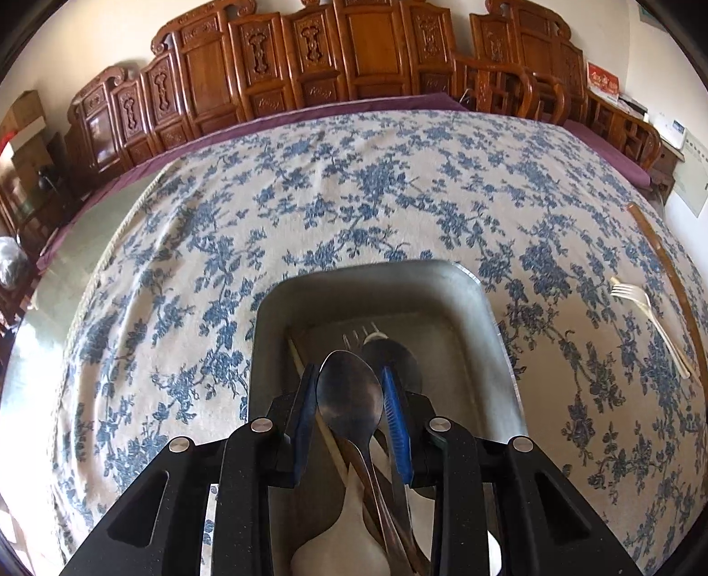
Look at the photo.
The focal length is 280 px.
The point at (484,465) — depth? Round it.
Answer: 6 cm, roughly.
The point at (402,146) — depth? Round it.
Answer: 37 cm, roughly.
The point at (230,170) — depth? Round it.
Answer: 39 cm, roughly.
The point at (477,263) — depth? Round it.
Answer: 22 cm, roughly.
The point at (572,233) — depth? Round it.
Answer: 24 cm, roughly.
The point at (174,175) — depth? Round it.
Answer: 42 cm, roughly.
